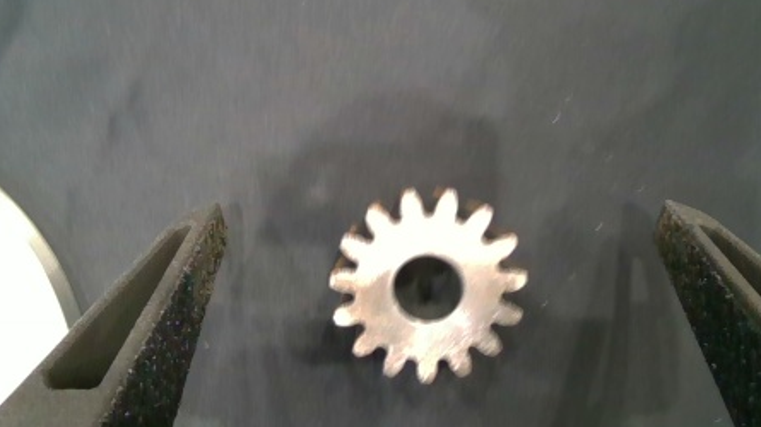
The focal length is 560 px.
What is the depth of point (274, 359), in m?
0.147
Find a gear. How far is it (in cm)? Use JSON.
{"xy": [433, 243], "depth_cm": 12.2}
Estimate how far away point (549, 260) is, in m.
0.143
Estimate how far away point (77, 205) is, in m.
0.142
